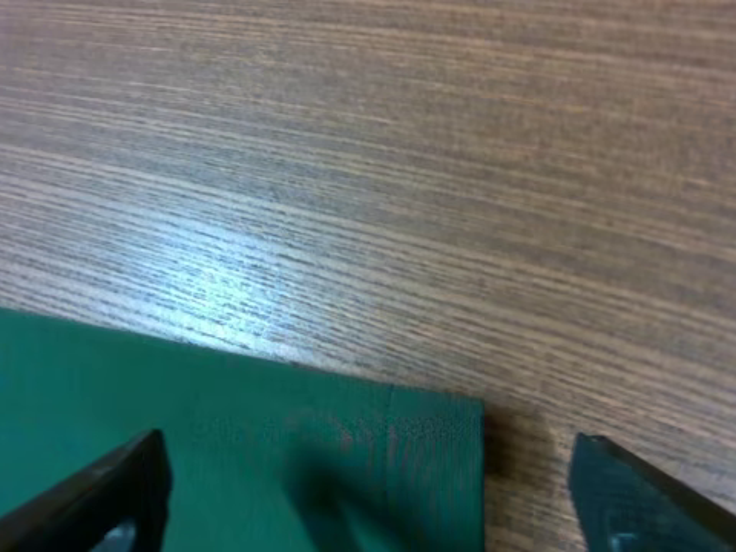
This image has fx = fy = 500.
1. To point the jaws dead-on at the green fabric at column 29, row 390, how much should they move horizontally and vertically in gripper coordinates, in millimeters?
It's 118 millimeters left and 33 millimeters down.
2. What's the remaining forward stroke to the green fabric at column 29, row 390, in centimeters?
I'd say 6.2 centimeters.
